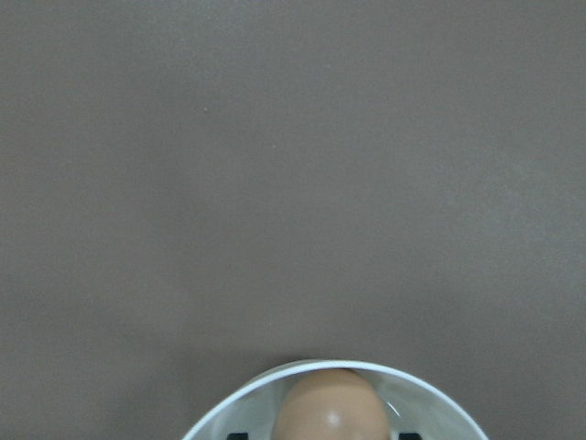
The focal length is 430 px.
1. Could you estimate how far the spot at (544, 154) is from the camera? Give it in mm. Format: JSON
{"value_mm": 192}
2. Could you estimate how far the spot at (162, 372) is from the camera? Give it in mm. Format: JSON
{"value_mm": 170}
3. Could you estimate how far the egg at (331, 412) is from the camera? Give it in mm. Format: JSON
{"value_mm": 134}
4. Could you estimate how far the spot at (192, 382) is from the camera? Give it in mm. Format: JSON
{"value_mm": 171}
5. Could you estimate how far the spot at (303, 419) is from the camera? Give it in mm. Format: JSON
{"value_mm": 135}
